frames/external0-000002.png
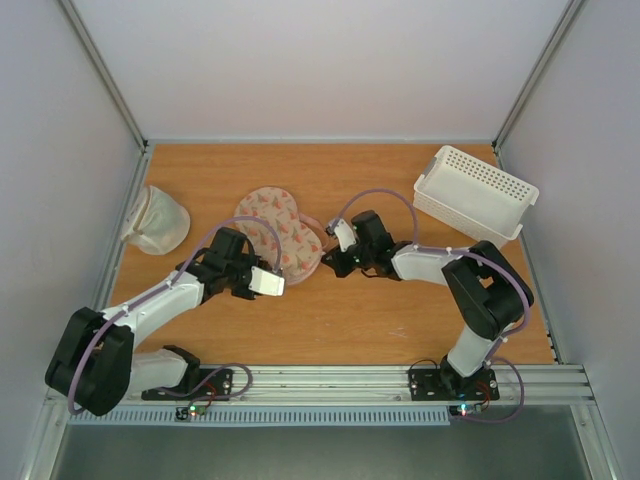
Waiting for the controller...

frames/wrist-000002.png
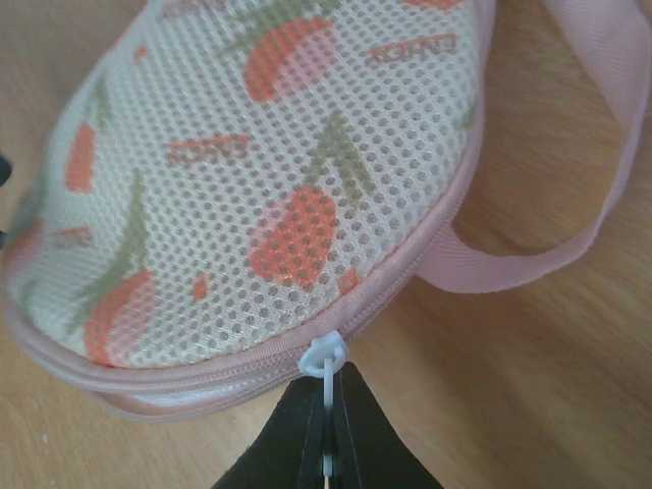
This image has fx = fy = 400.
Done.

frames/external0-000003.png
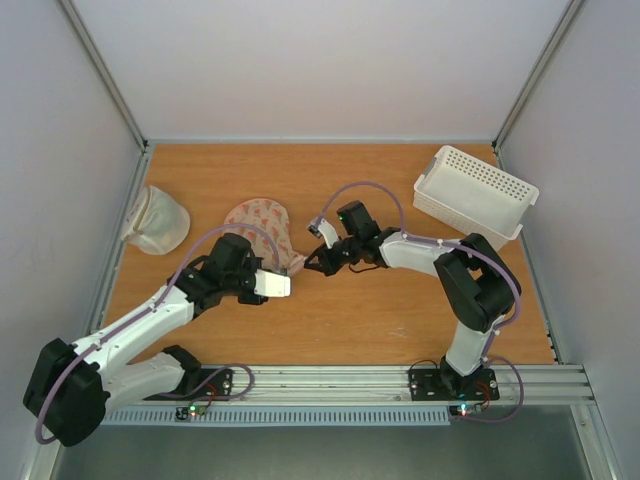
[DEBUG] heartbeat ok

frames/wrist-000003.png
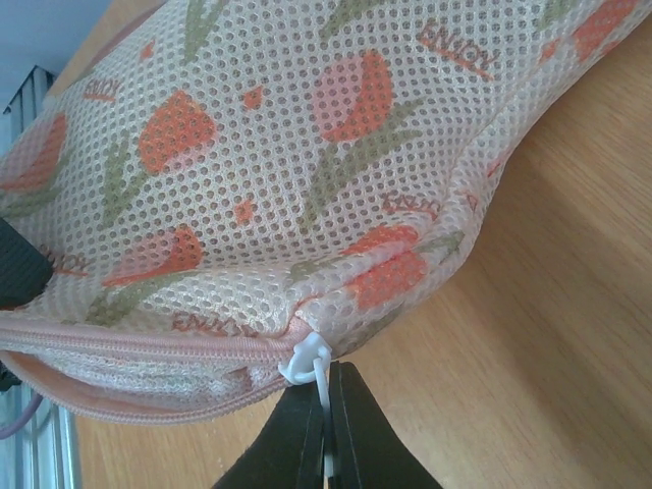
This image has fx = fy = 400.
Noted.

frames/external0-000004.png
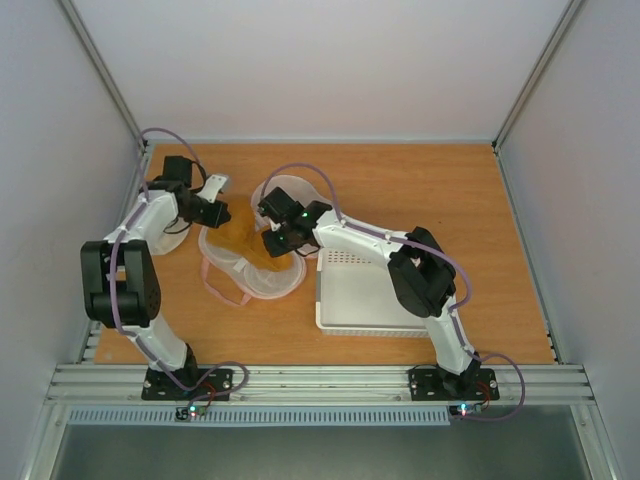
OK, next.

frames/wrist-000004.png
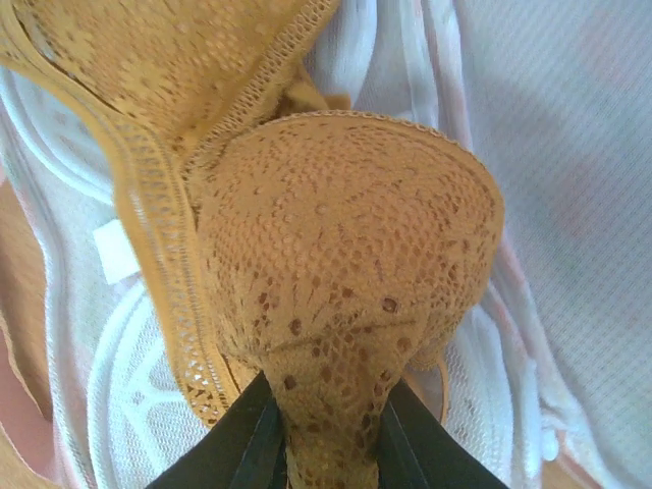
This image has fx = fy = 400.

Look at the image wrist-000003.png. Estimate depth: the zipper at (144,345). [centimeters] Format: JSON {"answer_cm": 9.1}
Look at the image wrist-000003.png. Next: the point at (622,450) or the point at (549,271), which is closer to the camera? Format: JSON {"answer": "point at (622,450)"}
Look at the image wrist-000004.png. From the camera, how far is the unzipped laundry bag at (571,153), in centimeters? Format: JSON {"answer_cm": 13.5}
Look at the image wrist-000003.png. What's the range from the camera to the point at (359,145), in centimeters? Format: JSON {"answer_cm": 12.3}
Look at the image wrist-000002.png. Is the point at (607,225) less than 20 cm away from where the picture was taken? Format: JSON {"answer": true}
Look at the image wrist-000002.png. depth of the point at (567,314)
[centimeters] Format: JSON {"answer_cm": 11.5}
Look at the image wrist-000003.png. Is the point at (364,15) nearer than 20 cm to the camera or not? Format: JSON {"answer": true}
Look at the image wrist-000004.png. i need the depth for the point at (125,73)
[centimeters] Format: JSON {"answer_cm": 11.3}
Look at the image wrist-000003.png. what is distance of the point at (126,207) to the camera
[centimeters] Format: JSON {"answer_cm": 12.1}
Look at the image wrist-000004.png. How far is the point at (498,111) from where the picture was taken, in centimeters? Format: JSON {"answer_cm": 14.1}
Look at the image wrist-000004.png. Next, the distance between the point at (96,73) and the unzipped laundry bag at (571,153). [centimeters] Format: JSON {"answer_cm": 15.2}
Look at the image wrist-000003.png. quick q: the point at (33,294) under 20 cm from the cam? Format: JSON {"answer": true}
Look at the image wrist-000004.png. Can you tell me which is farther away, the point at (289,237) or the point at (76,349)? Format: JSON {"answer": "point at (76,349)"}
